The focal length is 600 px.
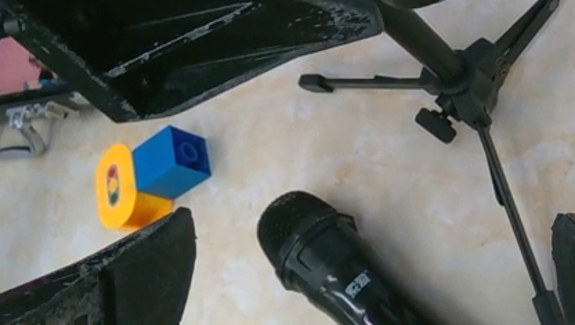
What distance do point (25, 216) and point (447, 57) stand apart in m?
0.426

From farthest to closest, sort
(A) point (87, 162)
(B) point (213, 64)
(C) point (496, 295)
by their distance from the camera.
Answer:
(A) point (87, 162)
(C) point (496, 295)
(B) point (213, 64)

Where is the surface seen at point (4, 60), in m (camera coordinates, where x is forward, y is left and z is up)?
(0.608, 0.261, 0.097)

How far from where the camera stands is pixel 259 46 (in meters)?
0.181

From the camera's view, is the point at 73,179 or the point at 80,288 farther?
the point at 73,179

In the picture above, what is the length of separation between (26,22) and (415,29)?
140mm

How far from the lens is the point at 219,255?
1.315ft

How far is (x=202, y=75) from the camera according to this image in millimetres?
188

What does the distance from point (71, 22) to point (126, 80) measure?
2.4 cm

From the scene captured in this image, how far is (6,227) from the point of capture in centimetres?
57.0

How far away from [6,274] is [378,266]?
38.2cm

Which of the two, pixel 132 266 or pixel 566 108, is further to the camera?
pixel 566 108

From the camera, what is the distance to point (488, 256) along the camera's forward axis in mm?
285

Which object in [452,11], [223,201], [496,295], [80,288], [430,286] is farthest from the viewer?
[223,201]

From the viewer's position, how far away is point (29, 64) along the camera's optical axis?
0.572m

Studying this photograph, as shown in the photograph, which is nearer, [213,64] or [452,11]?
[213,64]

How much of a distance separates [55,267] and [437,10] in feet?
1.176

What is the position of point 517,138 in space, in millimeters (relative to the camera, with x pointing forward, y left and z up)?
(290, -117, 12)

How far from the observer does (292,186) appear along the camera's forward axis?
376 mm

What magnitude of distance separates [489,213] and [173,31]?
18.9 cm

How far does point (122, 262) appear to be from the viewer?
0.373 ft

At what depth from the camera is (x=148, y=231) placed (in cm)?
13.0

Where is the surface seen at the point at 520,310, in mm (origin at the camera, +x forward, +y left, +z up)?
(268, -109, -70)
